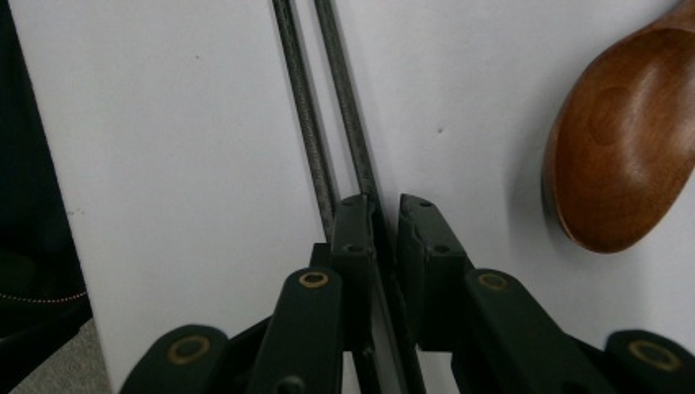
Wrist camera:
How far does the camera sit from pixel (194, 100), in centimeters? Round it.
about 11 cm
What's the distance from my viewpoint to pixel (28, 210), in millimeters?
about 197 mm
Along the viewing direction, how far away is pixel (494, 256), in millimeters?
about 110 mm
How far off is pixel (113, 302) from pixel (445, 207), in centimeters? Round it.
about 11 cm
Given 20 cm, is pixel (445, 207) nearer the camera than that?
yes
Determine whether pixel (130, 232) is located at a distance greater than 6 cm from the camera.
yes
